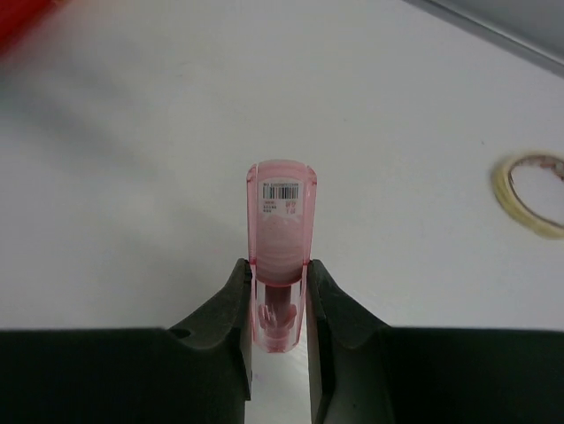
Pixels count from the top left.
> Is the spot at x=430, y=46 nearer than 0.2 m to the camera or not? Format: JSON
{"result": false}
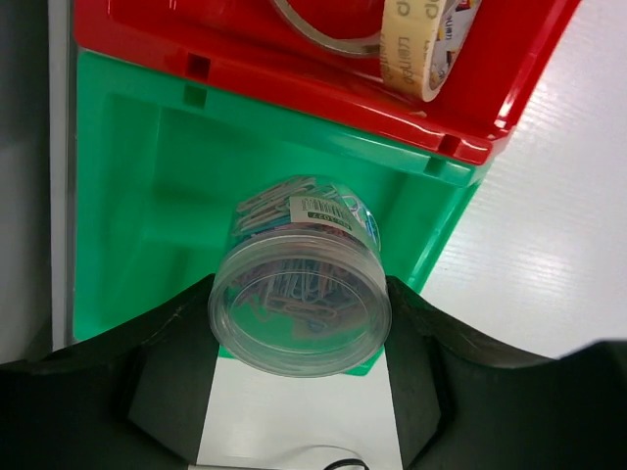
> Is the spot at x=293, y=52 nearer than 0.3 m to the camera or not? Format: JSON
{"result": true}
